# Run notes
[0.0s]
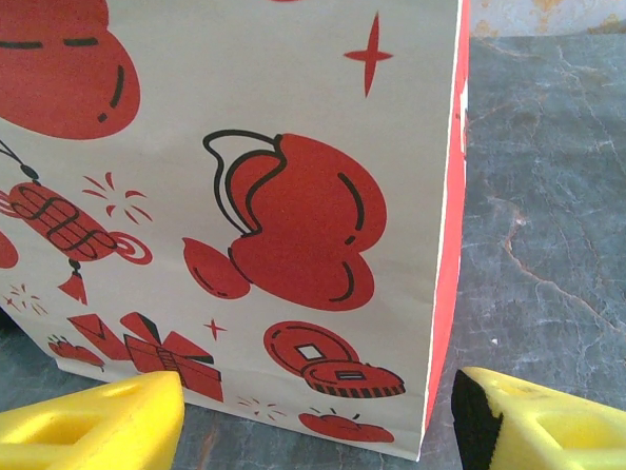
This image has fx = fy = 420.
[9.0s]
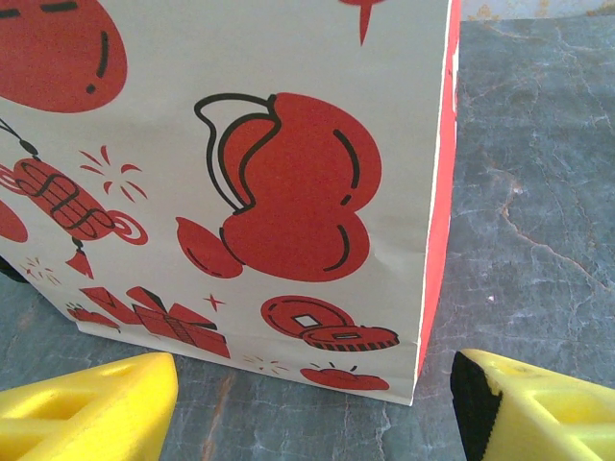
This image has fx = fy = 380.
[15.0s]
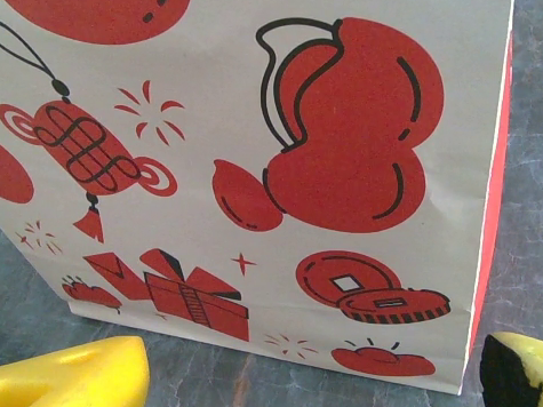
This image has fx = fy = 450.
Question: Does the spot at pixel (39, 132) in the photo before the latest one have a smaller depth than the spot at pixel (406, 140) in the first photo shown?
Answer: No.

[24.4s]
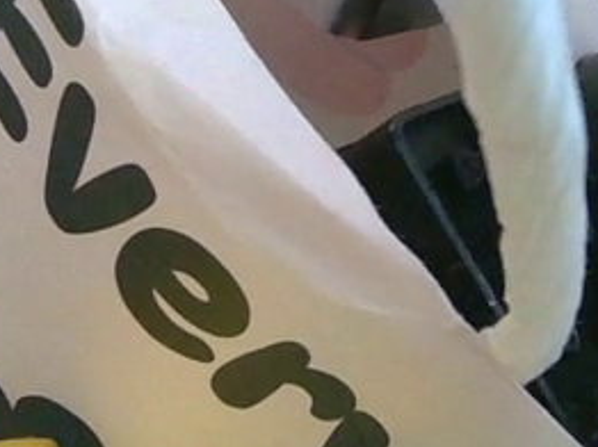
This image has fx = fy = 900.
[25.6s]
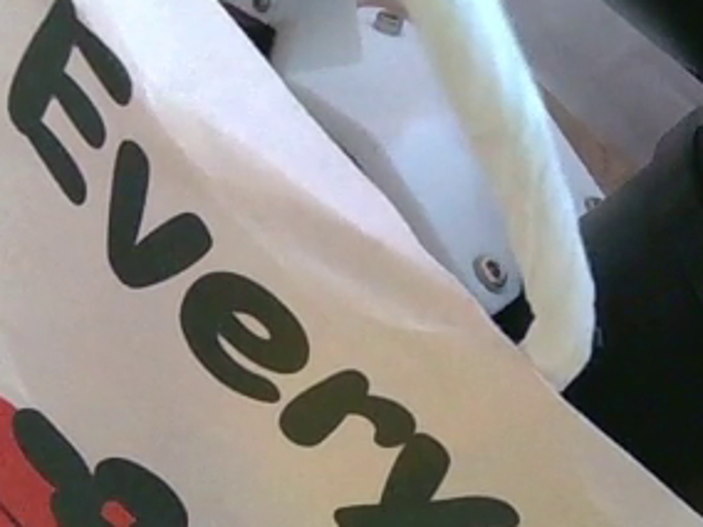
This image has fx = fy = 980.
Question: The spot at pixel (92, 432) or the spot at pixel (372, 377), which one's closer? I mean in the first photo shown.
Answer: The spot at pixel (92, 432).

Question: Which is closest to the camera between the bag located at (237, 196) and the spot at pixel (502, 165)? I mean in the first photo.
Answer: The bag located at (237, 196).

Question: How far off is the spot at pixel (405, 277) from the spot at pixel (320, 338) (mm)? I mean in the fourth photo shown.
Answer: 10 millimetres.

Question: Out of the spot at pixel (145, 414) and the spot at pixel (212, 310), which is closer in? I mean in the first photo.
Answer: The spot at pixel (145, 414).

